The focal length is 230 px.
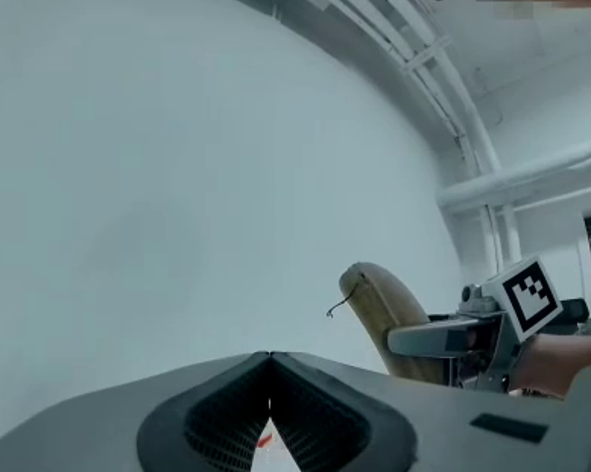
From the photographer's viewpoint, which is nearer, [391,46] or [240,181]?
[240,181]

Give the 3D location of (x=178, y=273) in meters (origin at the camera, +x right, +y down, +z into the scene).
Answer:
(-0.288, 0.094, 0.516)

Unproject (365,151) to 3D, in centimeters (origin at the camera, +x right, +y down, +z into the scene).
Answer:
(39.2, -47.0, 122.1)

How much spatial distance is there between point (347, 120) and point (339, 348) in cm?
112.7

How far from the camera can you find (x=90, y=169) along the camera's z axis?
423 mm

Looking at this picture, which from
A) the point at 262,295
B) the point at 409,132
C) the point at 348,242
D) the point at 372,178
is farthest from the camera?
the point at 409,132

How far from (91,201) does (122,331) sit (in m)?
0.318

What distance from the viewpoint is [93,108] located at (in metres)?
0.441

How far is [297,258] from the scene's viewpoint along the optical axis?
75.9 cm

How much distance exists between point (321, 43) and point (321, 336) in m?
1.747

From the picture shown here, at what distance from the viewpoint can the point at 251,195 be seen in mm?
702

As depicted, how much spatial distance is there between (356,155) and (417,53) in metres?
1.098

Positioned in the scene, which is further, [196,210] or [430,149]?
[430,149]

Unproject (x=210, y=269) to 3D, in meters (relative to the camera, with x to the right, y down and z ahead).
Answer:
(-0.222, 0.088, 0.570)

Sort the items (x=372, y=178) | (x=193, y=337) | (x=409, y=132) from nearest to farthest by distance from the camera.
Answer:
(x=193, y=337) → (x=372, y=178) → (x=409, y=132)

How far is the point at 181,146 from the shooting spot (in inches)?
23.22

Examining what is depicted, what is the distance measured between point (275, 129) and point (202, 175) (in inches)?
14.82

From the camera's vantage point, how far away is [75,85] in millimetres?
410

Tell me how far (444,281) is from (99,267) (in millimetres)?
2016

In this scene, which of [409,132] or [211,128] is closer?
[211,128]

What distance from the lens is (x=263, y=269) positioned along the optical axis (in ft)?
2.199

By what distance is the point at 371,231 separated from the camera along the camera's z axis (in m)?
1.076

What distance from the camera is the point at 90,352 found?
1.147ft
